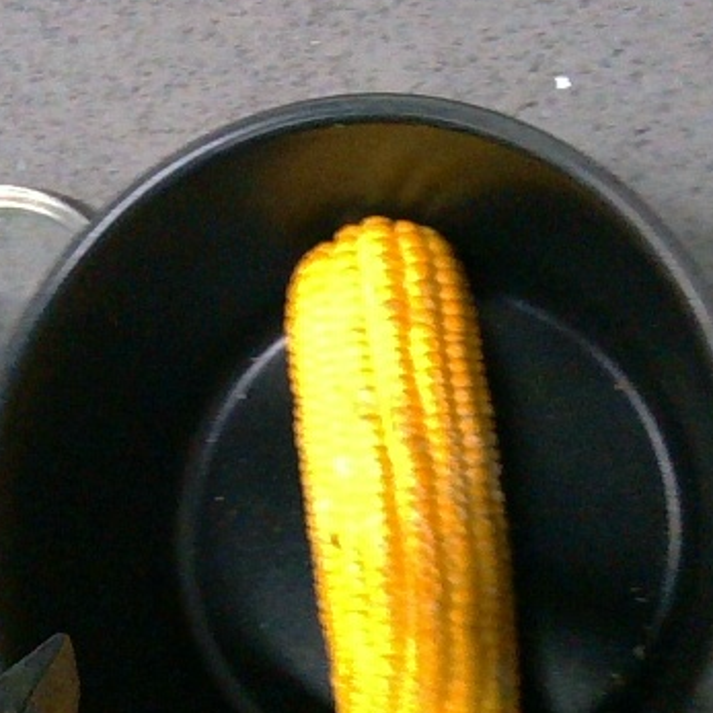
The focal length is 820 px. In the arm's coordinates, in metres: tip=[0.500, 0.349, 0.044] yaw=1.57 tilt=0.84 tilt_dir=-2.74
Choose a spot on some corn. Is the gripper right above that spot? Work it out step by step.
Corn: at (389, 389)
Spot straight below the gripper: (559, 664)
Offset right in the picture ≈ -0.030 m
Offset up in the picture ≈ 0.065 m
Picture right, in the arm's axes = (cos(yaw), sin(yaw)) = (cos(1.57), sin(1.57)) = (0.001, 1.000)
Picture up, in the arm's axes = (-sin(yaw), cos(yaw)) = (-1.000, 0.001)
Move = offset right * picture right + offset up * picture up = -0.030 * (0.001, 1.000) + 0.065 * (-1.000, 0.001) = (-0.065, -0.030) m
Target = tip + move = (0.500, 0.349) + (-0.065, -0.030) = (0.435, 0.319) m
Length of the move = sqrt((-0.065)^2 + (-0.030)^2) = 0.072 m
Lined up (within 0.02 m)? 0.072 >= 0.02, so no
